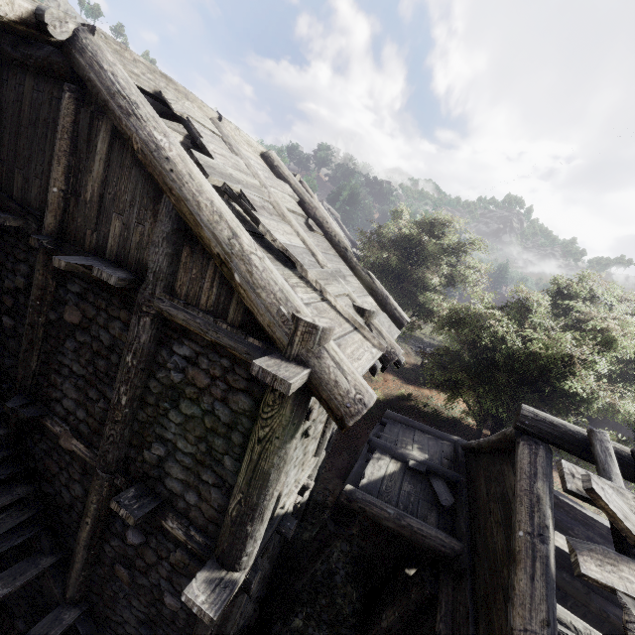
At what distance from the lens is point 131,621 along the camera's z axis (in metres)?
5.19

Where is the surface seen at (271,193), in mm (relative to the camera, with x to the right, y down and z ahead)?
(-952, -2550, 6555)

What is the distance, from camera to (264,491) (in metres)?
3.89

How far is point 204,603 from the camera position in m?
3.65

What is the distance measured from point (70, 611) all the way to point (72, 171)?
728 cm

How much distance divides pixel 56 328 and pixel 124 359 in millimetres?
1897

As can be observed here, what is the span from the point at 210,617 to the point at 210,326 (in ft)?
10.8

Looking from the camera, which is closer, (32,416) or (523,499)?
(523,499)

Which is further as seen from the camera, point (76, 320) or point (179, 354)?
point (76, 320)

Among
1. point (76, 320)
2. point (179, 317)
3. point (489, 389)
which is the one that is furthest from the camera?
point (489, 389)

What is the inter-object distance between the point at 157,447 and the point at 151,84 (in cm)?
599

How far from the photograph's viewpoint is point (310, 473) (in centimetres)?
661

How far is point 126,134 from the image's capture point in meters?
4.32

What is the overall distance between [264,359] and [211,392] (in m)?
1.32

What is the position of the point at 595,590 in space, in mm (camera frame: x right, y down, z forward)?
(5626, 5525, 6418)

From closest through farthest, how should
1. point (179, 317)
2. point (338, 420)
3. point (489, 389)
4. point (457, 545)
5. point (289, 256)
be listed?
point (338, 420) < point (179, 317) < point (289, 256) < point (457, 545) < point (489, 389)

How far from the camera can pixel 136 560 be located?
490 cm

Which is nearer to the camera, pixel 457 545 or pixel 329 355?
pixel 329 355

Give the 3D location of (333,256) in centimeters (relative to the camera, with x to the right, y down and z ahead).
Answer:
(39, -147, 763)

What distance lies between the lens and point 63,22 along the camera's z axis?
4230 millimetres

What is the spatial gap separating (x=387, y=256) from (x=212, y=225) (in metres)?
14.5

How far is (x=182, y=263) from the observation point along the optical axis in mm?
4344

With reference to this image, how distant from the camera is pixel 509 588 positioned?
147 inches
